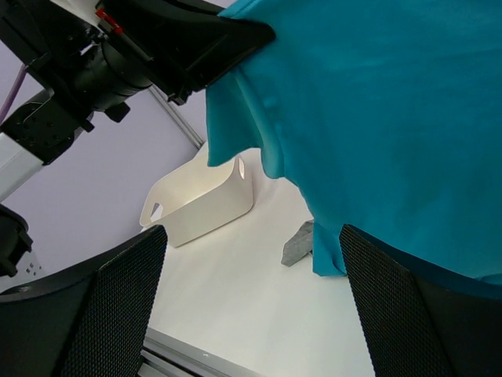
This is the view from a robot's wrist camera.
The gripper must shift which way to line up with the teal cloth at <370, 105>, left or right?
For the teal cloth at <370, 105>, it's right.

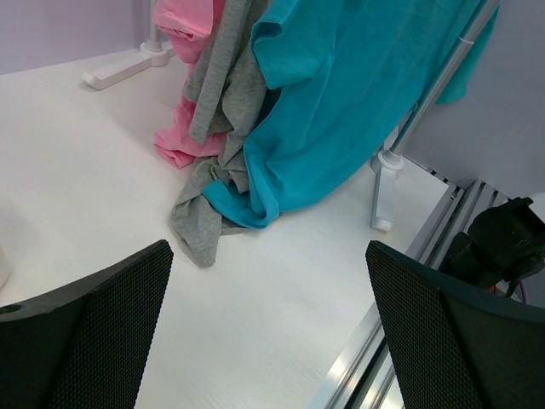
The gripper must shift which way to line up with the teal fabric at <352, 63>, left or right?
For the teal fabric at <352, 63>, it's right.

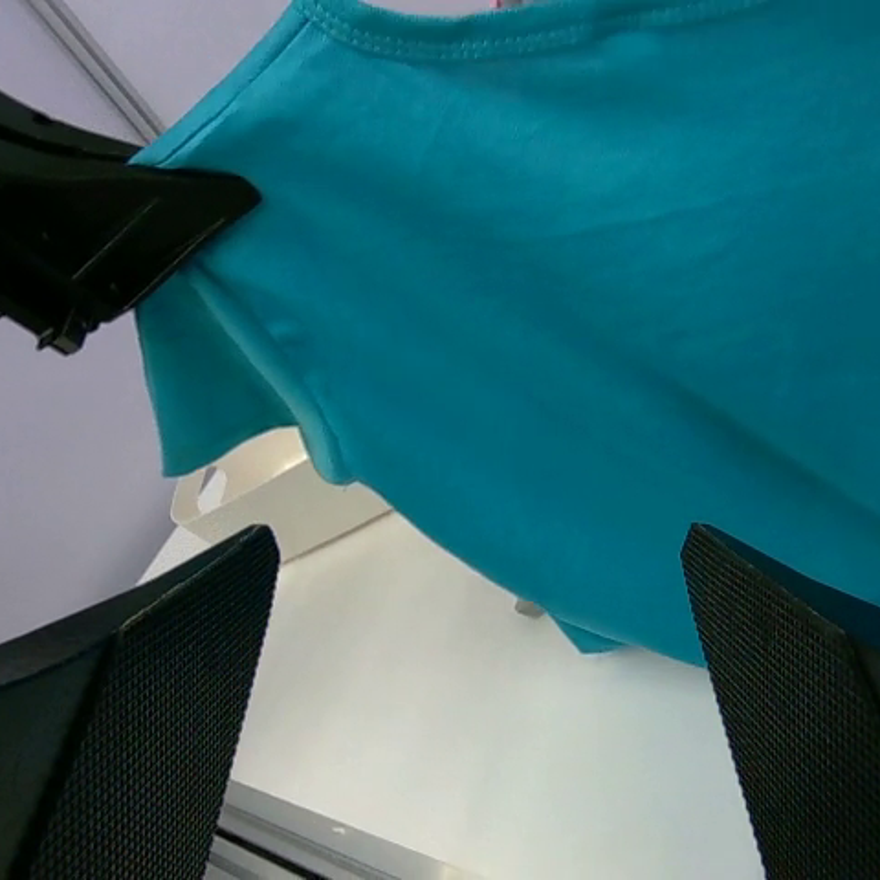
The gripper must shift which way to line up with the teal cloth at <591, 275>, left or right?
For the teal cloth at <591, 275>, it's right.

